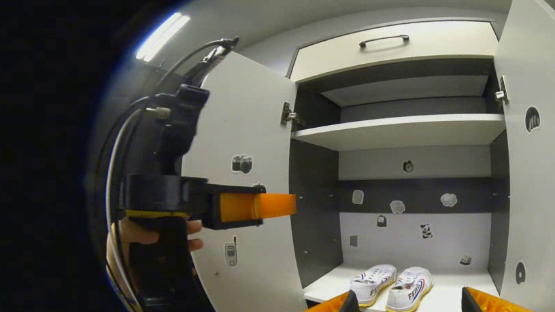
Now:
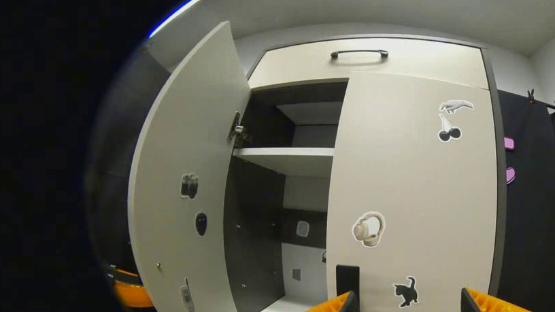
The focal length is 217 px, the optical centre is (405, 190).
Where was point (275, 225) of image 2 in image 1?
[332, 196]
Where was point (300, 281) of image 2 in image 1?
[357, 247]
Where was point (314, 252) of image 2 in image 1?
[370, 217]
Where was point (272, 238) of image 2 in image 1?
[330, 208]
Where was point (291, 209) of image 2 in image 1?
[346, 180]
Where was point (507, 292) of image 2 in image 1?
hidden
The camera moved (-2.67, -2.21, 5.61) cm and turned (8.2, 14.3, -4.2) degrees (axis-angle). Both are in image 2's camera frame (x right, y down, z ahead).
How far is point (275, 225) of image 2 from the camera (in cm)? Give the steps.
In image 1: (332, 196)
Lens distortion: too large to triangulate
Depth ≈ 58.1 cm
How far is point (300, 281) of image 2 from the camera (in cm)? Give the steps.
In image 1: (357, 247)
Lens distortion: too large to triangulate
Depth ≈ 59.8 cm
